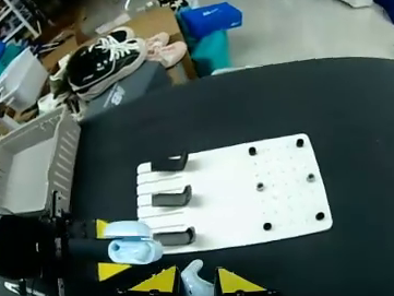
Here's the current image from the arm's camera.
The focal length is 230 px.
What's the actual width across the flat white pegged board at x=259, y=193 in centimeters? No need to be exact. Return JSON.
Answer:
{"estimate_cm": 16}
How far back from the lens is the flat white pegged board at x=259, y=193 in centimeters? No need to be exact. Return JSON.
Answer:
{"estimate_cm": 33}
